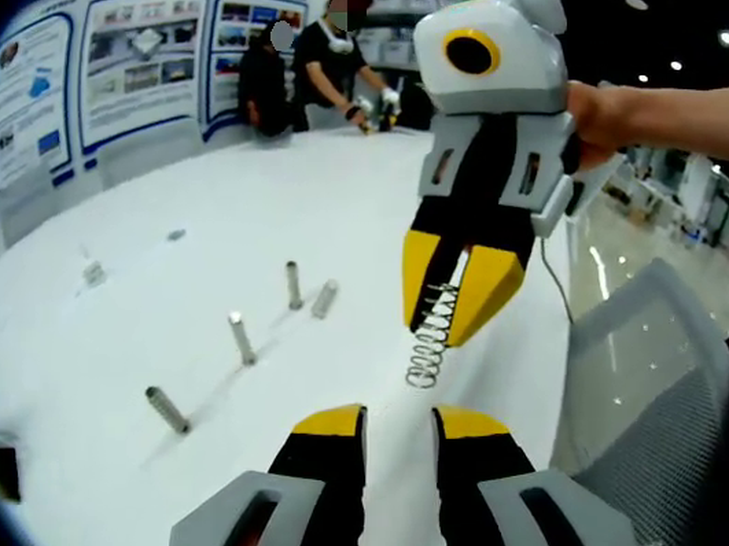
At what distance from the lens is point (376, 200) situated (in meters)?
0.592

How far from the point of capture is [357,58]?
1.325 m

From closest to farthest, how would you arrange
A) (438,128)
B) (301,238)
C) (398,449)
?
(438,128), (398,449), (301,238)

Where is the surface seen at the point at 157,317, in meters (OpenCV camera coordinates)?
(-0.250, 0.053, 0.282)

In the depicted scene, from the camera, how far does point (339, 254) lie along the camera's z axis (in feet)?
1.366

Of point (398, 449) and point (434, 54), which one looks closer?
point (434, 54)

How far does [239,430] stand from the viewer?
198 millimetres

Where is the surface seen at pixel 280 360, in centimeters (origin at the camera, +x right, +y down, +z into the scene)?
(-8.1, 8.2, 26.2)

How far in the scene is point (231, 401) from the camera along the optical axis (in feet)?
0.717

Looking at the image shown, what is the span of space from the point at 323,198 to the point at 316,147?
525 millimetres

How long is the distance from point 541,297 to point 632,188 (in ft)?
19.122

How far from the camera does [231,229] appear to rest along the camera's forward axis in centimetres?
45.4

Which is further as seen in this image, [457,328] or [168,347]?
[168,347]

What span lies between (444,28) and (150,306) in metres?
0.395

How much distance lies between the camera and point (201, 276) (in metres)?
0.351

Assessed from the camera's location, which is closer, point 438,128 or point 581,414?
point 438,128

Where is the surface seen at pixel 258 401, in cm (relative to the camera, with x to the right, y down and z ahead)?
(-9.3, 11.0, 22.3)

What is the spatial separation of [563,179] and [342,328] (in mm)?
249

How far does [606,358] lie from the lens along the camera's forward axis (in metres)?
0.244

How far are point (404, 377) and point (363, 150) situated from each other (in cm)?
93.0

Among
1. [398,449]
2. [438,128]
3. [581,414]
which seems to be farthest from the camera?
[581,414]

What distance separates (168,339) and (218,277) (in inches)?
4.55

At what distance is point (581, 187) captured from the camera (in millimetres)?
963
